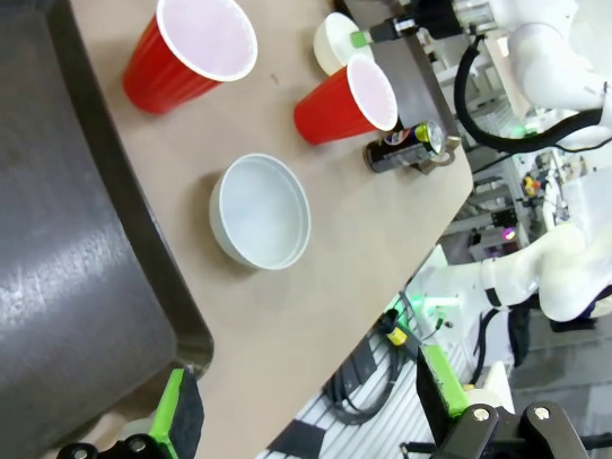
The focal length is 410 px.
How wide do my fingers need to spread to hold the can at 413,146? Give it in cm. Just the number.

5.3

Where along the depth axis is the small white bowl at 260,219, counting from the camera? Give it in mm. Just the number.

434

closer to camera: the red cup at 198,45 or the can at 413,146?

red cup

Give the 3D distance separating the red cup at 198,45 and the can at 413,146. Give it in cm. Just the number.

33.6

